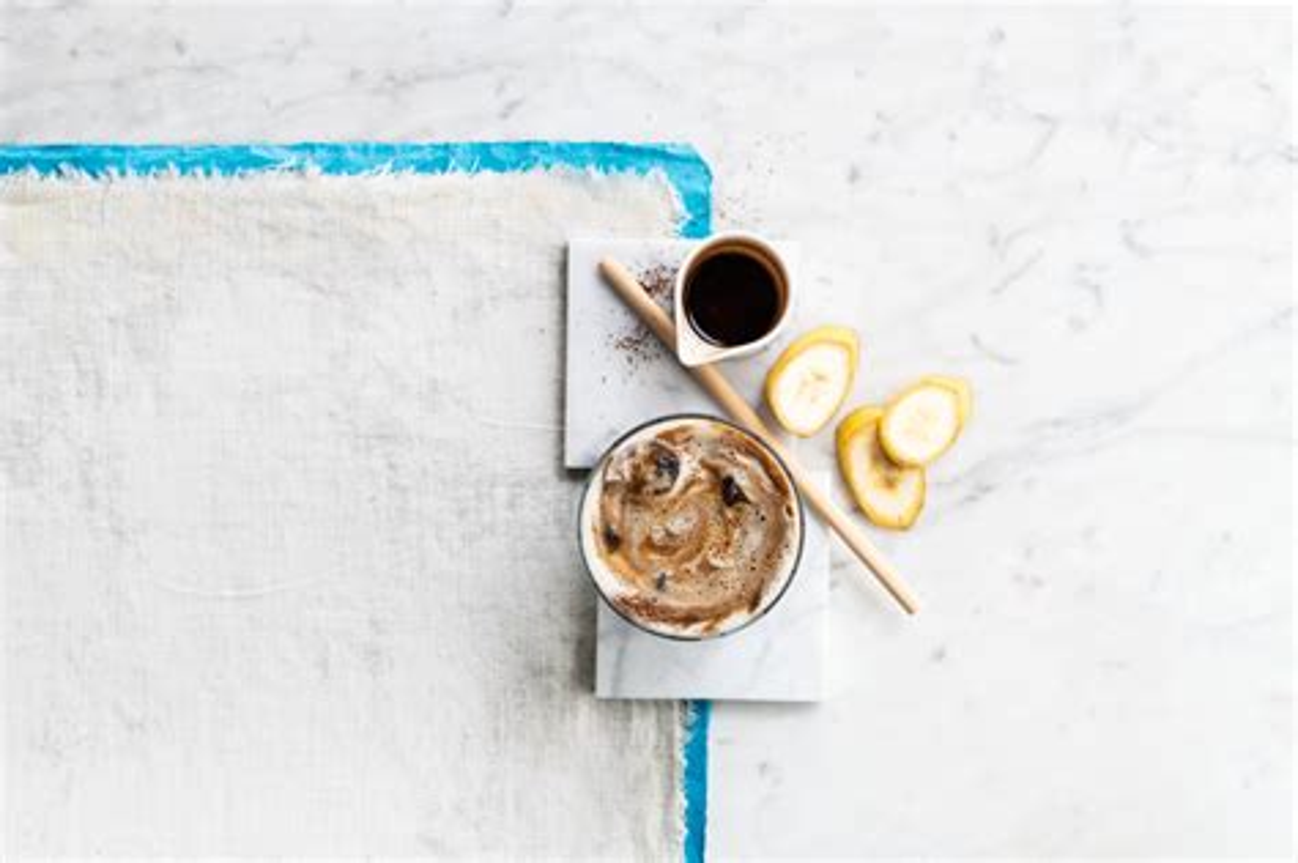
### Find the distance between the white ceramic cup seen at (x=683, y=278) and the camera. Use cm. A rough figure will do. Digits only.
80

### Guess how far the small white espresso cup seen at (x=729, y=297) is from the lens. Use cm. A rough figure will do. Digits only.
81

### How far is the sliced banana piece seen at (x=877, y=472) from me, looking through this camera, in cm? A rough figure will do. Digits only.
83

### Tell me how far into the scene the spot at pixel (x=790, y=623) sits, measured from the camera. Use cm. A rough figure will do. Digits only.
83

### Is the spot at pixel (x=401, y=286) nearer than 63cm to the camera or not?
no

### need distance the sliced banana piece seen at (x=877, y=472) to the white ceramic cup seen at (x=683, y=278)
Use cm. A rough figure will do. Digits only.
12

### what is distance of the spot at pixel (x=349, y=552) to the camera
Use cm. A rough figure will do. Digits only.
84

